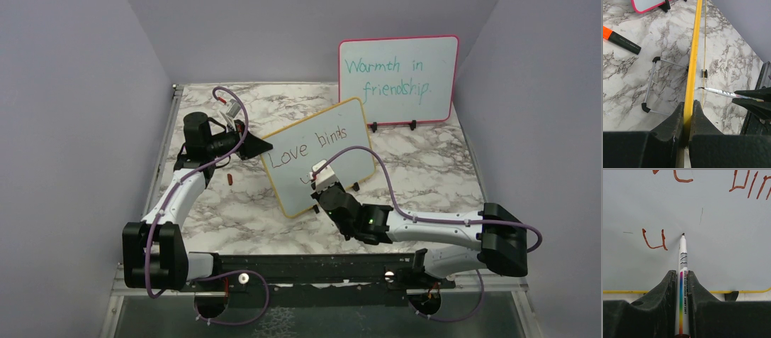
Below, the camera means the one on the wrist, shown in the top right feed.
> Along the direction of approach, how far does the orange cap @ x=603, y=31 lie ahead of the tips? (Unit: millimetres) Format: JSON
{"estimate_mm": 232}
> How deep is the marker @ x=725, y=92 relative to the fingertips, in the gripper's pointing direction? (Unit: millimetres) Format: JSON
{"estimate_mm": 103}
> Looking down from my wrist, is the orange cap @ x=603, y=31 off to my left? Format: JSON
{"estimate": true}
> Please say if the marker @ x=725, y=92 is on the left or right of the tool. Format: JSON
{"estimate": "right"}
